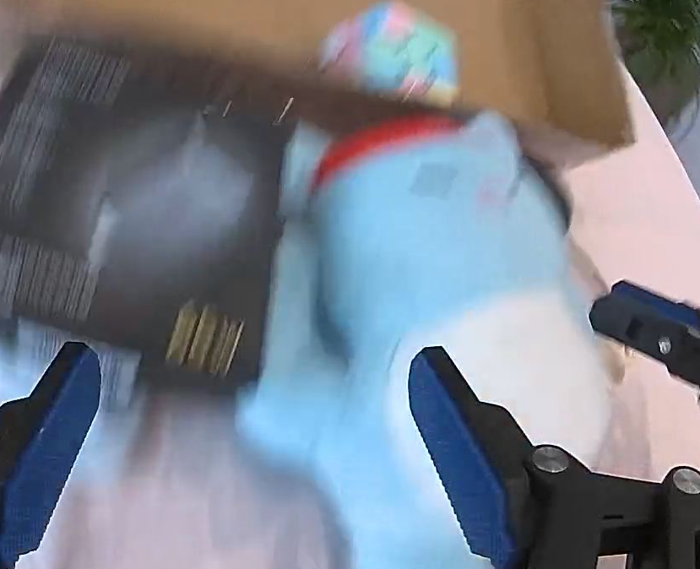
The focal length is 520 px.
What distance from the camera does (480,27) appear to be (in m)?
0.372

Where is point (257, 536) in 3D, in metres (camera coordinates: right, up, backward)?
(-0.031, -0.097, -0.182)

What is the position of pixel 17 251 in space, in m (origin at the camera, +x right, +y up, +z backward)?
(-0.084, 0.006, -0.114)

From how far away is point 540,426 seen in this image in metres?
0.161

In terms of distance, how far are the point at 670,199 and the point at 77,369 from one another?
621mm

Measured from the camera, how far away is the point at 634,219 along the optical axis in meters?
0.436

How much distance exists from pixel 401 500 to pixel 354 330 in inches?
2.27

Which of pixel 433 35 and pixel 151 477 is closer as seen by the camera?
pixel 151 477

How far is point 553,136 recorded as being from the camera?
290 millimetres

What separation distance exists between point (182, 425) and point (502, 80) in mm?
339

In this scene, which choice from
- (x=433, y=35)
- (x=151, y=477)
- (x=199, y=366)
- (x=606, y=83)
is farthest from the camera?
(x=606, y=83)

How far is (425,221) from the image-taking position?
0.565 ft

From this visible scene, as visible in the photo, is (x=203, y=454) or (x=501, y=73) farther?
(x=501, y=73)

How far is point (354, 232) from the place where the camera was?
0.174 meters

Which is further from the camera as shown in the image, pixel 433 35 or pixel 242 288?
pixel 433 35

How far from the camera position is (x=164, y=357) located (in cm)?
12.7

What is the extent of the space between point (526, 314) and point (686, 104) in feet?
5.840

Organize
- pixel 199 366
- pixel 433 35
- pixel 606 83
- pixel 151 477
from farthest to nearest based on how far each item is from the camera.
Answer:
pixel 606 83
pixel 433 35
pixel 151 477
pixel 199 366

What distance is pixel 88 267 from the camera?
0.123 meters

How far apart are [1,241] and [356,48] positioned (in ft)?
0.654

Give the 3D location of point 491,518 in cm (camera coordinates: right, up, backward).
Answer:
(2.2, -3.5, -7.2)

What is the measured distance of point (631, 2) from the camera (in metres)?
1.228
